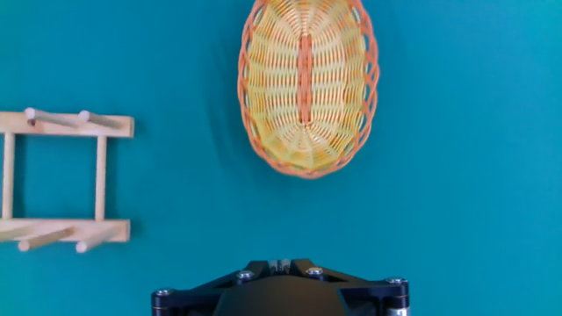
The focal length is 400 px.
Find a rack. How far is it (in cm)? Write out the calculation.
Location: (100, 232)
Opposite edges: (65, 240), (67, 114)
Span in the image = sqrt((67 - 65)^2 + (240 - 114)^2) = 126 px
Physical span: about 12.7 cm
Depth = focal length * physical span / span in the image = 400 * 12.7 / 126 = 40.3 cm
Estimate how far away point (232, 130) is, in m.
0.45
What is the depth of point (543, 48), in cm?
48.5
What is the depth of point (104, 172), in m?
0.43
